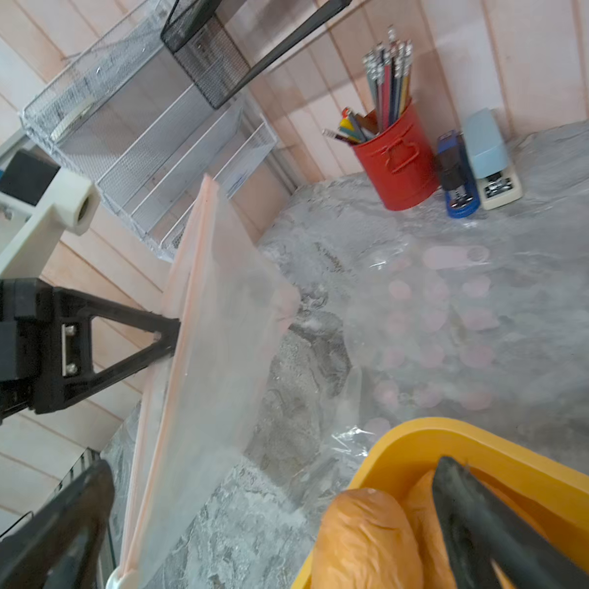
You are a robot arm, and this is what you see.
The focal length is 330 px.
Is the gripper's fingertip position past the large orange-brown potato near (364, 547) after moving 0.65 in forward? (yes/no) -> no
Please indicate whether the gripper jaws are to the right or left of the large orange-brown potato near (364, 547) in the image. -> left
